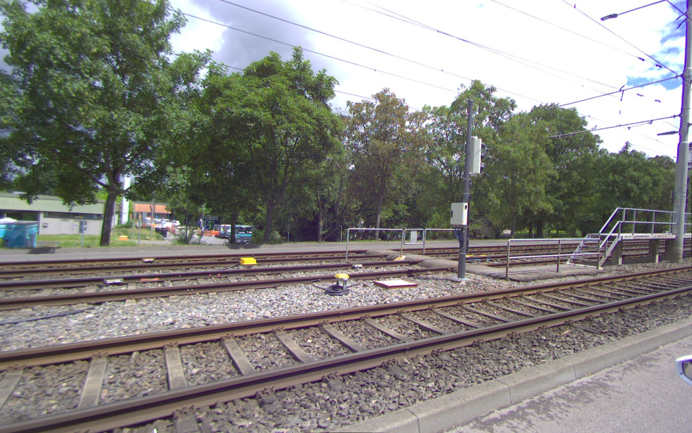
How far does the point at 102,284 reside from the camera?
6.95 meters

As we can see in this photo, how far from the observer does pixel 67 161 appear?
13.9 m

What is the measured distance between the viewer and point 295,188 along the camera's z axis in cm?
2032

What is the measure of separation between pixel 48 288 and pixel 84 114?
7156 mm

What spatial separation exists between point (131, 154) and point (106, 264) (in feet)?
29.0

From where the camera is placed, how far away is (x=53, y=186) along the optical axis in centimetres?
1526

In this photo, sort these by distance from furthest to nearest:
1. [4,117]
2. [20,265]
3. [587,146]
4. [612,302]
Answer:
[587,146] > [4,117] > [20,265] > [612,302]

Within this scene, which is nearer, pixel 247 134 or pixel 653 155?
pixel 247 134

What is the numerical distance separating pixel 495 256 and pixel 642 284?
4656 mm

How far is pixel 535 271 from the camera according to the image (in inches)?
369

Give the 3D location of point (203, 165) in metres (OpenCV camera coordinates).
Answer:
(-7.71, -2.74, 18.79)

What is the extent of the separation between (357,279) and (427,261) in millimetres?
3568

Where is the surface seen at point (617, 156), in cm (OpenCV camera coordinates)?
(2893, -644, 3823)

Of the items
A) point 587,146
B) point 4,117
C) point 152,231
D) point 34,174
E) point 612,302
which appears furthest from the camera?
point 152,231

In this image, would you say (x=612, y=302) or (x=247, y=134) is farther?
(x=247, y=134)

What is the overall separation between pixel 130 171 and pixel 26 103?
4.42m

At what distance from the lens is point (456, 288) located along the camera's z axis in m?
7.48

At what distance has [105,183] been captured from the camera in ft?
50.5

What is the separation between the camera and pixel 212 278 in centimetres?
795

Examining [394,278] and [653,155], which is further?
[653,155]

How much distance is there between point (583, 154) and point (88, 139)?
4668cm

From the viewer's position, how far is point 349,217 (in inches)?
1758

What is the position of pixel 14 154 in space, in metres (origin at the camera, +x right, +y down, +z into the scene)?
(-12.96, -2.38, 13.78)
